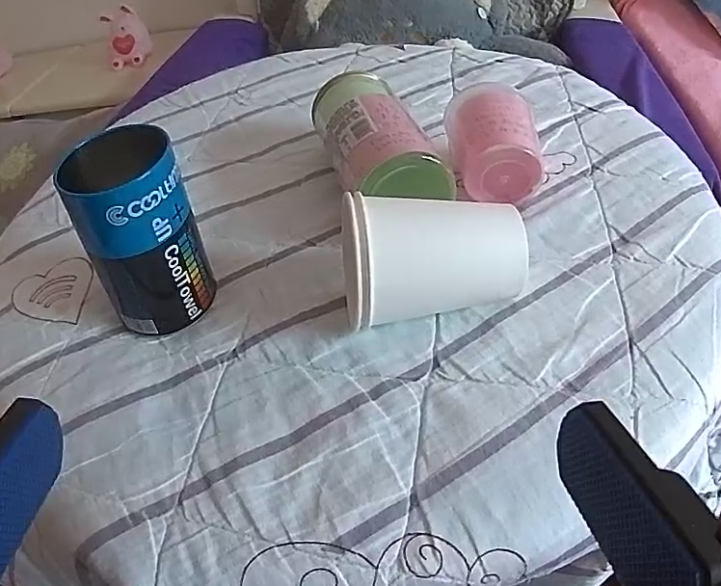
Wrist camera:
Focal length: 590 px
[INFO] pixel x=682, y=415 z-depth: 269 millimeters
[INFO] pixel x=499, y=521 camera range: 241 millimeters
[INFO] distance from camera to pixel x=62, y=363: 319 millimeters
[INFO] pixel x=136, y=492 depth (from camera): 259 millimeters
[INFO] lens-to-pixel x=317, y=486 distance: 259 millimeters
[INFO] pixel x=14, y=161 depth value: 1102 millimeters
[INFO] distance from camera to pixel x=40, y=21: 1459 millimeters
